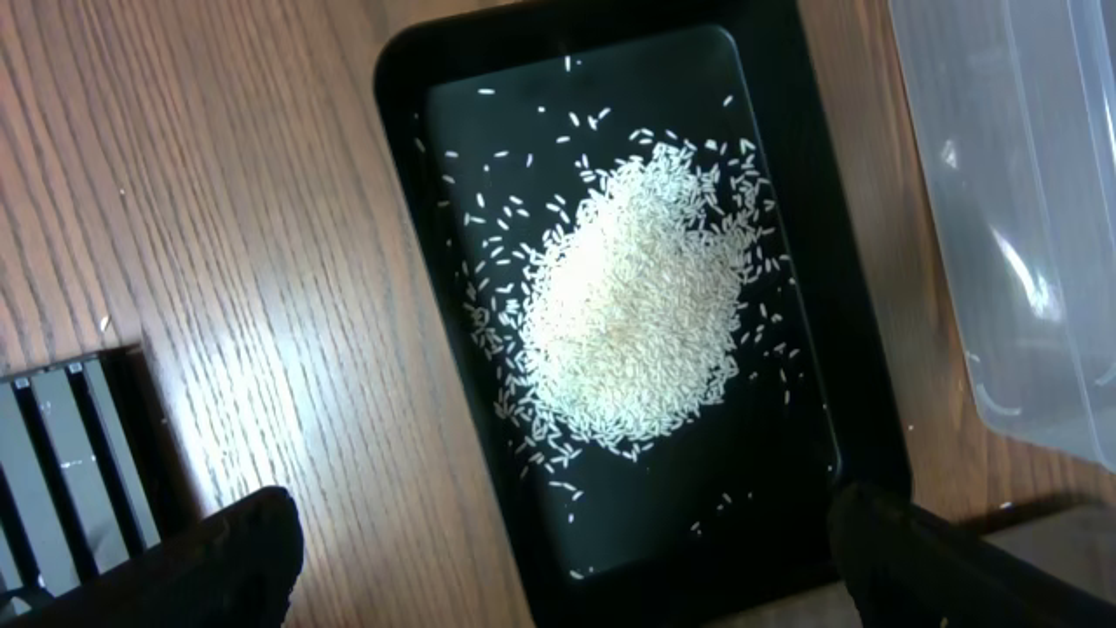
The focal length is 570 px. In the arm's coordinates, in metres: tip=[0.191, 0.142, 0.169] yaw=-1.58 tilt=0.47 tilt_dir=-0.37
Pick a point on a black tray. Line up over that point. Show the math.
Black tray: pixel (665, 54)
Spot straight below the gripper: (495, 378)
Gap right in the picture ≈ 0.082 m
Gap up in the picture ≈ 0.158 m
Picture right, in the arm's axes = (cos(yaw), sin(yaw)) = (cos(-1.58), sin(-1.58)) = (-0.009, -1.000)
Picture up, in the arm's axes = (-sin(yaw), cos(yaw)) = (1.000, -0.009)
Move = gap right * picture right + gap up * picture up = 0.082 * (-0.009, -1.000) + 0.158 * (1.000, -0.009) = (0.157, -0.083) m
New position = tip + move = (0.191, 0.142) + (0.157, -0.083) = (0.348, 0.059) m
Length of the move = sqrt(0.157^2 + (-0.083)^2) = 0.178 m
Lined up before moving (within 0.02 m)? 0.178 >= 0.02, so no
